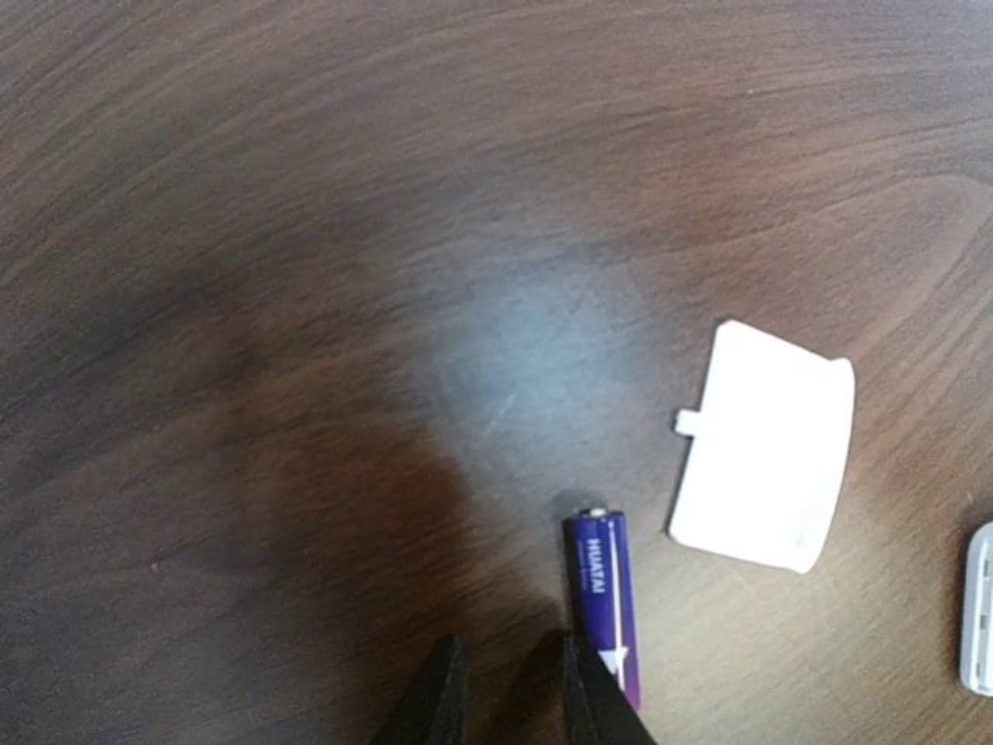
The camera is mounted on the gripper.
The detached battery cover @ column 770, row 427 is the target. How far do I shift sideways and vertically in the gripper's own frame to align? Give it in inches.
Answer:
You'd move 2.2 inches to the right and 1.4 inches up.
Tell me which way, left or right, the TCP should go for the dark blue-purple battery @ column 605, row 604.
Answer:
right
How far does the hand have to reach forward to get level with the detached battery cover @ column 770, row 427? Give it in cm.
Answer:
That'd be 3.0 centimetres.
